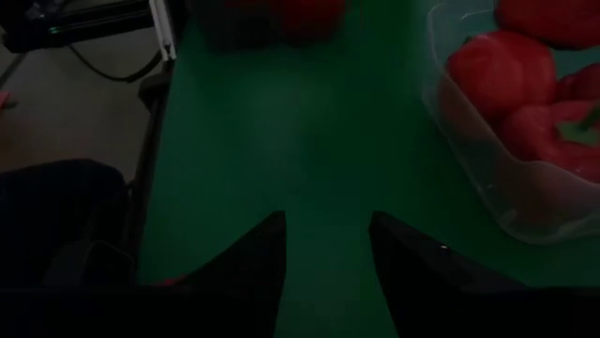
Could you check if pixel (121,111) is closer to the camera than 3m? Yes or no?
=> yes
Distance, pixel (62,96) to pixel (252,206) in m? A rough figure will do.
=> Around 2.07m.
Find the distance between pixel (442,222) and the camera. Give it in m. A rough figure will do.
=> Its depth is about 0.22m.
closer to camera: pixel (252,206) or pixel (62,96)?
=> Should be pixel (252,206).
